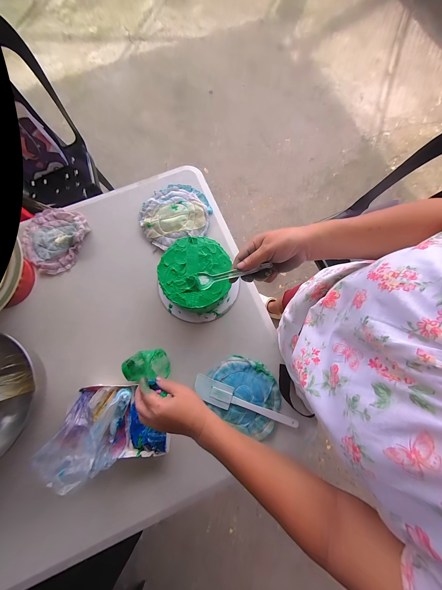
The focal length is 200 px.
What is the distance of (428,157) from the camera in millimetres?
645

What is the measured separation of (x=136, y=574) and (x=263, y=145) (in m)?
2.532

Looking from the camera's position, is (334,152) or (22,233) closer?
(22,233)

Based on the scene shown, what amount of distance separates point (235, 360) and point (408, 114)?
2.222 m

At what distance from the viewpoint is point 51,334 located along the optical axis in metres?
0.478

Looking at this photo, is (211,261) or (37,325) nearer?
(211,261)

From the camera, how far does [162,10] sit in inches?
59.68

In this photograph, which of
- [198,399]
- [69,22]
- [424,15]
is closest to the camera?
[198,399]

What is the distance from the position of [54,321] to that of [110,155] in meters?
1.443

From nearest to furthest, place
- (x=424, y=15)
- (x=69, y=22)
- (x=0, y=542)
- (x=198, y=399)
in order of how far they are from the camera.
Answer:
(x=198, y=399), (x=0, y=542), (x=424, y=15), (x=69, y=22)

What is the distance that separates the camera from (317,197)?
1347mm

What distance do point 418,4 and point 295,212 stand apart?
1.501 m

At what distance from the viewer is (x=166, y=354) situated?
460mm

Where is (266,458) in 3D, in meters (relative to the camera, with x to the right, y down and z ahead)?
(0.062, 0.225, 0.275)

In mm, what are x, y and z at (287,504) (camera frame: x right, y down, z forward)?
(79, 249, 237)

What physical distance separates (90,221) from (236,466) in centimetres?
59.3

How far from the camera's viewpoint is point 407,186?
1.396 m

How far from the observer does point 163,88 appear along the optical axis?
143.4 cm

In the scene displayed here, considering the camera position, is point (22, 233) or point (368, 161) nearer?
point (22, 233)

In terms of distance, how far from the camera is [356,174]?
134.7 centimetres

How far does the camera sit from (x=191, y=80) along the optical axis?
56.55 inches

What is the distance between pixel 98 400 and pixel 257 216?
1272 mm

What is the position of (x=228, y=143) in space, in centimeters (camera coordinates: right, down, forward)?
(5.8, -110.9, 146.5)
